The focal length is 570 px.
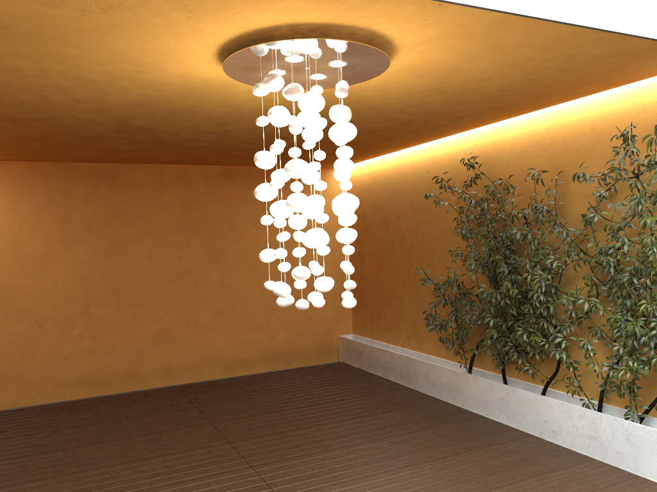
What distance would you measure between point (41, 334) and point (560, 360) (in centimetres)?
594

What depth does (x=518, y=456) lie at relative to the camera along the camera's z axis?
4.76 metres

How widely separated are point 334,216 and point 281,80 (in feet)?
18.4

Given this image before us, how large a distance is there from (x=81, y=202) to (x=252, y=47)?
504cm

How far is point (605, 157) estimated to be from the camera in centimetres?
474

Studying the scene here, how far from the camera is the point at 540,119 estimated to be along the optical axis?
17.6 feet

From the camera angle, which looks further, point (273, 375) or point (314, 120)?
point (273, 375)

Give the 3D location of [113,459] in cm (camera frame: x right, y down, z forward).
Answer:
(-191, 190, 507)

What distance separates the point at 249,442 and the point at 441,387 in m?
2.34

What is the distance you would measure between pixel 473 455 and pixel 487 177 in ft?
9.24

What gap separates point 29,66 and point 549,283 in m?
4.11

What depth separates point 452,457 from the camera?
4.81 m

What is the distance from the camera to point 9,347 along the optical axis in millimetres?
6874

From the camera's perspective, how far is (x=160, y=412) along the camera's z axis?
21.1 ft

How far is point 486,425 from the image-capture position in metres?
5.56

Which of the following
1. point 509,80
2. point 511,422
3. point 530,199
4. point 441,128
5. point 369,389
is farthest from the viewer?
point 369,389

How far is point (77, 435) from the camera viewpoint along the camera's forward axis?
226 inches

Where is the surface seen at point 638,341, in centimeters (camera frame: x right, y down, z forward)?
(230, 71, 423)

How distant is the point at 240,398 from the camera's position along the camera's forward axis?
22.6 feet

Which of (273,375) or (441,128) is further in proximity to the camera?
(273,375)

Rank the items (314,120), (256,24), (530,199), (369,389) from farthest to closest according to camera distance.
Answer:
(369,389), (530,199), (314,120), (256,24)

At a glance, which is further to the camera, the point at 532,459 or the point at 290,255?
the point at 290,255

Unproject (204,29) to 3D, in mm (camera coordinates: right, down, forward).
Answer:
(-639, -1120, 2943)
